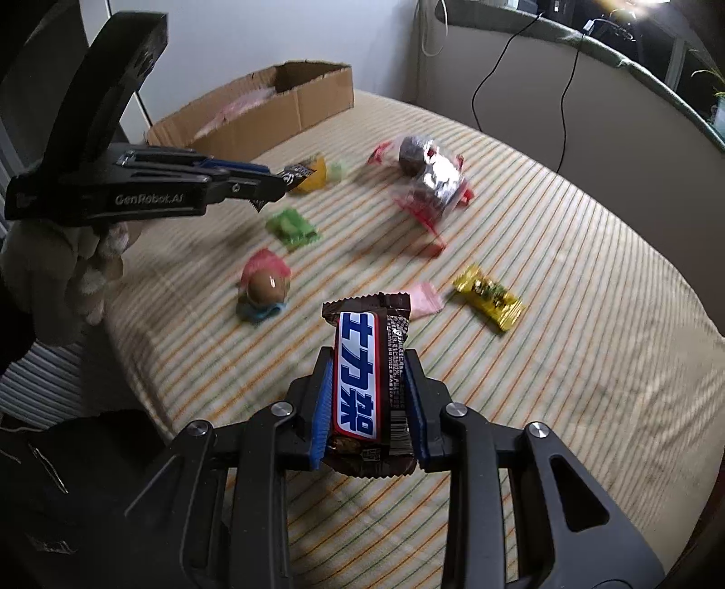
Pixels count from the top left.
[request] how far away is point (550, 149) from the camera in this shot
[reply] 448 millimetres
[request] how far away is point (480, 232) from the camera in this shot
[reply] 199 millimetres
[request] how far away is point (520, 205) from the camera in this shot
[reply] 214 millimetres
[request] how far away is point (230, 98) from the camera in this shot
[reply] 318 millimetres
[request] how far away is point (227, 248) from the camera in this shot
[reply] 199 millimetres
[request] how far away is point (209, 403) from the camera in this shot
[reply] 137 millimetres
